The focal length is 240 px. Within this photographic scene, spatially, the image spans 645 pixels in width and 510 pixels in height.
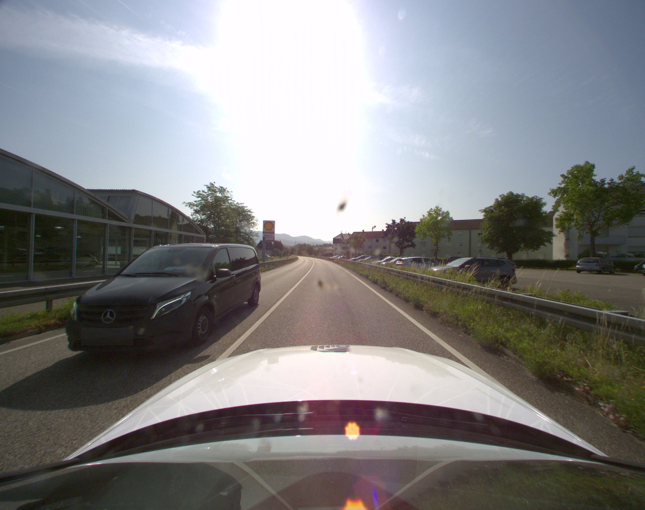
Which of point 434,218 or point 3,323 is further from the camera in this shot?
point 434,218

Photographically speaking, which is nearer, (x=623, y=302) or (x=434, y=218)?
(x=623, y=302)

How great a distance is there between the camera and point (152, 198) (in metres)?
20.8

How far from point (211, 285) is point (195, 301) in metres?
0.45

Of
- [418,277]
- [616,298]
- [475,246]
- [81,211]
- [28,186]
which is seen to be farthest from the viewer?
[475,246]

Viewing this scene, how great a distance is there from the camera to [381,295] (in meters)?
9.04

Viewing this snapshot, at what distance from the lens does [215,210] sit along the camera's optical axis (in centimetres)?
5268

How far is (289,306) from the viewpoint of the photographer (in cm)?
730

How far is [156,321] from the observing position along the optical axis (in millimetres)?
4492

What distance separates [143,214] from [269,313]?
2549cm

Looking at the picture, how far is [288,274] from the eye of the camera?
19.9m

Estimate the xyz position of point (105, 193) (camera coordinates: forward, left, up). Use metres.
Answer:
(19.47, 17.83, 4.76)

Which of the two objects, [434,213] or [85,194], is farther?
[434,213]

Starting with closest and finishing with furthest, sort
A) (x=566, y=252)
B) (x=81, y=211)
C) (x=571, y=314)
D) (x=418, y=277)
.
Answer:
(x=571, y=314) < (x=418, y=277) < (x=81, y=211) < (x=566, y=252)

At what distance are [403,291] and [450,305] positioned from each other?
3.00 m

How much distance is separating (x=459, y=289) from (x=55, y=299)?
9.38m

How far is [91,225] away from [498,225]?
55098mm

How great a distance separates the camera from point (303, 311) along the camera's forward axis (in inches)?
265

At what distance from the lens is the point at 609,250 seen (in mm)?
33505

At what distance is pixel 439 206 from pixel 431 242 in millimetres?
21768

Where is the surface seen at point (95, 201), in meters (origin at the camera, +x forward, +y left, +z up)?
(16.09, 15.46, 3.45)

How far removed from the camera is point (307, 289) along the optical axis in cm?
1077

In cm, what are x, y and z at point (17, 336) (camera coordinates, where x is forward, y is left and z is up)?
(458, 587, -155)
